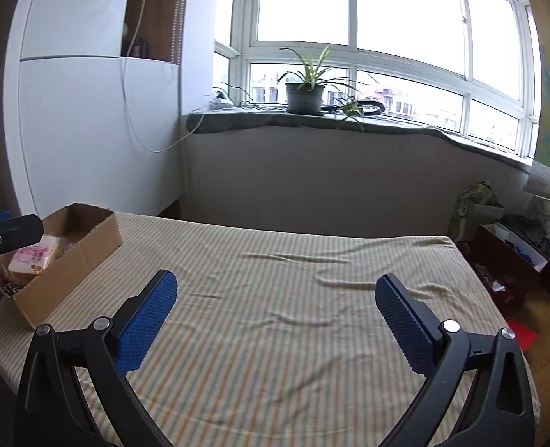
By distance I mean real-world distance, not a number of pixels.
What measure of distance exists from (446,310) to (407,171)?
0.601m

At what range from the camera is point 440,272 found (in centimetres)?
33.1

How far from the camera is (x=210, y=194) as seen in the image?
0.901 metres

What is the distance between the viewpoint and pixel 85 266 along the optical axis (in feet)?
0.949

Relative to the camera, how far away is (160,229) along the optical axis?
1.435ft

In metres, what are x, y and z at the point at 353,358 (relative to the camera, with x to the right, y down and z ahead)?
(0.084, 0.148, 0.221)

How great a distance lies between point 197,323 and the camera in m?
0.260

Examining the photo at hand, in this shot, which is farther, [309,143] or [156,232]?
[309,143]

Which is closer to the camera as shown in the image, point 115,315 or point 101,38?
point 115,315

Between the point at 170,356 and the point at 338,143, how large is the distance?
731 millimetres

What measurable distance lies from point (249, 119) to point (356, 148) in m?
0.369

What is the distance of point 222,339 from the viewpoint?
0.243m

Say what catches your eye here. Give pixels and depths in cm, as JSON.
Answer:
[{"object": "cardboard box", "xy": [74, 267], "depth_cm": 26.4}]

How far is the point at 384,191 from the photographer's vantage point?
77.9cm

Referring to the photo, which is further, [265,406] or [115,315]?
[265,406]

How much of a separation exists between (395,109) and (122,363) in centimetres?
169.7

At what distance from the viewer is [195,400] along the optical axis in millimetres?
172

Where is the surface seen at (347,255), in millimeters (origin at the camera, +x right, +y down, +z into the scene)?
(122, 55, 391)
